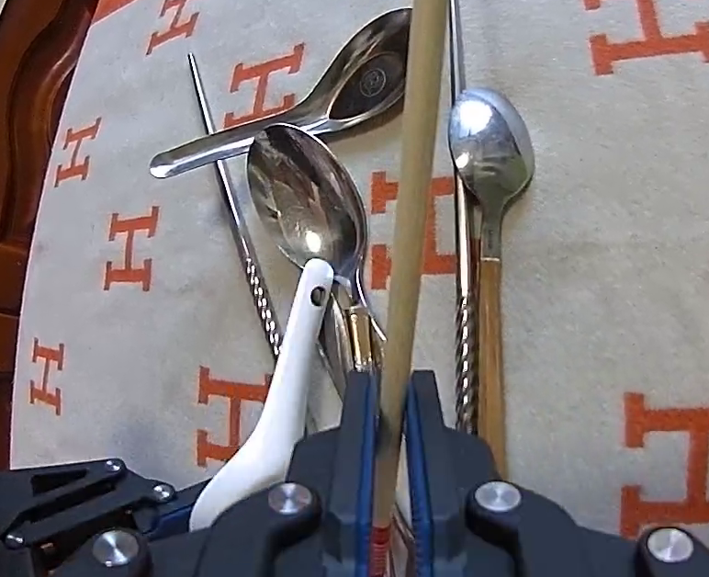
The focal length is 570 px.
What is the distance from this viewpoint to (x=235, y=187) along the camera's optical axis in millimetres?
249

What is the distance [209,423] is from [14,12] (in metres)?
0.442

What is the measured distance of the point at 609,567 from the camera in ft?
0.224

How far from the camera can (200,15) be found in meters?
0.295

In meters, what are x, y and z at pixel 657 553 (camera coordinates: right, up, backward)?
(0.041, -0.038, -0.063)

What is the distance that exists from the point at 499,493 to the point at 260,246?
173mm

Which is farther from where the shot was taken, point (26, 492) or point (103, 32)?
point (103, 32)

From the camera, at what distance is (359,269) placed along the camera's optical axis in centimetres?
20.4

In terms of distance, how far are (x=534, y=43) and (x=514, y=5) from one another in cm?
2.0

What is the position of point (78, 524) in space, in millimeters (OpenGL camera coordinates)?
(-98, -85, -170)

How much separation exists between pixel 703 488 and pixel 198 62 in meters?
0.303

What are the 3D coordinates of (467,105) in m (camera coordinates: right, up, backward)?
(0.040, 0.065, -0.188)

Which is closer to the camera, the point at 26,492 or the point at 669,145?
the point at 669,145

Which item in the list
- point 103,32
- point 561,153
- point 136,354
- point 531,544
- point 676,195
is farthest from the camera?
point 103,32

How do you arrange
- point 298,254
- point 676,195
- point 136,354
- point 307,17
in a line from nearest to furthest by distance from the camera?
1. point 676,195
2. point 298,254
3. point 307,17
4. point 136,354

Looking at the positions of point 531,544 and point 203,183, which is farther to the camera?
point 203,183

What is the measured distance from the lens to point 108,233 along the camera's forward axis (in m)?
0.301

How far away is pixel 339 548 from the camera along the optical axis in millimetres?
75

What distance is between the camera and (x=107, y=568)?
6.5 cm

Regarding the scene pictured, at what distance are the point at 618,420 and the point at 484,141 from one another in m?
0.101

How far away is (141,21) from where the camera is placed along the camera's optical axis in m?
0.334

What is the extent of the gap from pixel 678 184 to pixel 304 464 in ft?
0.443

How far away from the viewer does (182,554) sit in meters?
0.074
